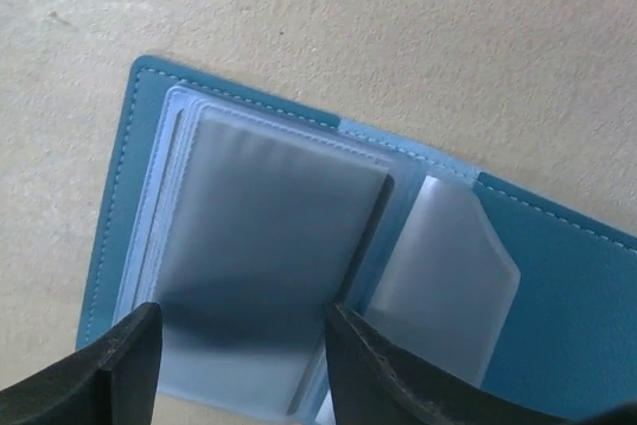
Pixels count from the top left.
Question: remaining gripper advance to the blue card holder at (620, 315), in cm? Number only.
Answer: 0.6

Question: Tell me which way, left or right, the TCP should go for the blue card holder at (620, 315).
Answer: right

